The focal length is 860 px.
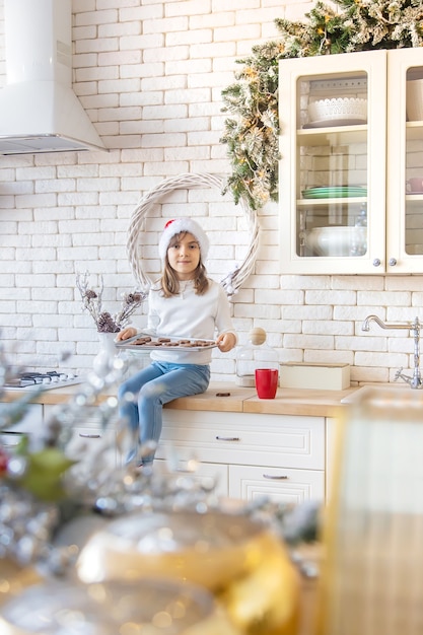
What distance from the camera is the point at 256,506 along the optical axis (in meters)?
0.84

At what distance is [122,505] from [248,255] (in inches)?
115

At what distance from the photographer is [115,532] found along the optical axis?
75 centimetres

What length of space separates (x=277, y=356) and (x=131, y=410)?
0.76m

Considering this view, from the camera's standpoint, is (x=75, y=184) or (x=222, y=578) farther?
(x=75, y=184)

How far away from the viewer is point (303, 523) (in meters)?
0.84

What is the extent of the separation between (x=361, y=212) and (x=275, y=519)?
8.39ft

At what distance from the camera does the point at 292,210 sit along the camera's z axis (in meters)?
3.38

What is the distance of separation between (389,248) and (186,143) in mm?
1135

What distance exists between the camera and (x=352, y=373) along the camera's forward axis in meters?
3.64

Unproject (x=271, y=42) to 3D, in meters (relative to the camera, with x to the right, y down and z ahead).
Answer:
(0.25, -1.14, 3.55)

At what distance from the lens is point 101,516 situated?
900 millimetres

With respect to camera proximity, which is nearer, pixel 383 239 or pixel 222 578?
pixel 222 578

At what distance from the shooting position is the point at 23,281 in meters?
4.17

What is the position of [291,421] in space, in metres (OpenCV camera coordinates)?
(0.29, 0.38, 3.12)

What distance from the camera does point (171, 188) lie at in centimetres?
385

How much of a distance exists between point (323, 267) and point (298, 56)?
2.85ft

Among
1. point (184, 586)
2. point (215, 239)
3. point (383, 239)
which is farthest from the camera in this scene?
point (215, 239)

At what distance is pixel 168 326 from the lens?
3576 mm

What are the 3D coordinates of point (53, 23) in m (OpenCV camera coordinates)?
(-0.72, -1.33, 3.88)

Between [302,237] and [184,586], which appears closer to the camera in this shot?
[184,586]

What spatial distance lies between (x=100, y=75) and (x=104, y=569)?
3.60 metres

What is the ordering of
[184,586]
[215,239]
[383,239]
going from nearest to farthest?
[184,586], [383,239], [215,239]
